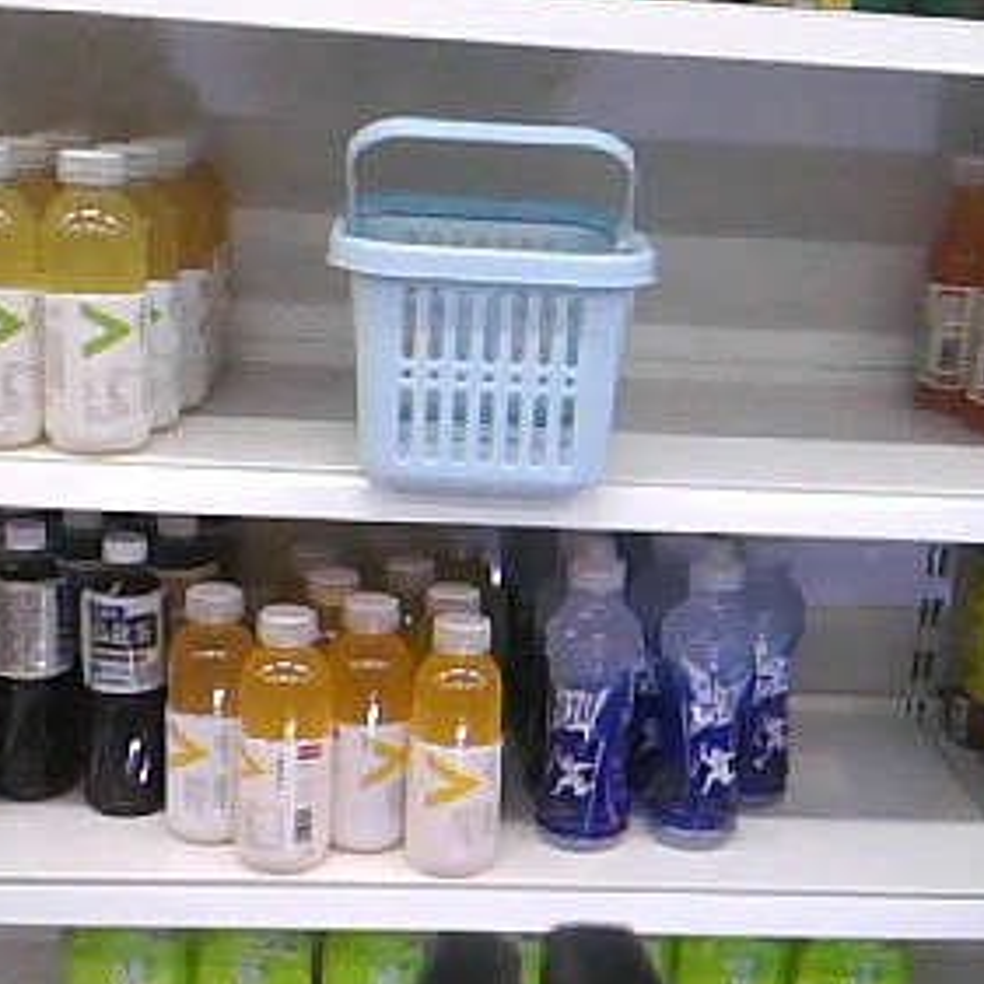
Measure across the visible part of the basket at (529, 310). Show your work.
True size ≈ 16.2 cm
Edge pixels: (355, 300), (628, 316)
Size in pixels = sqrt((628 - 355)^2 + (316 - 300)^2) = 273 px
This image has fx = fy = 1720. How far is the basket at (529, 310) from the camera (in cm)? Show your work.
Depth = focal length * true size / size in pixels = 1720 * 16.2 / 273 = 102.1 cm
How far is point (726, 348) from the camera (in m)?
1.44
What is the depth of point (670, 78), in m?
1.38
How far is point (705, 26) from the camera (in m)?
1.01
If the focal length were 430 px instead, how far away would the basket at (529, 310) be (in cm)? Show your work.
Depth = focal length * true size / size in pixels = 430 * 16.2 / 273 = 25.5 cm
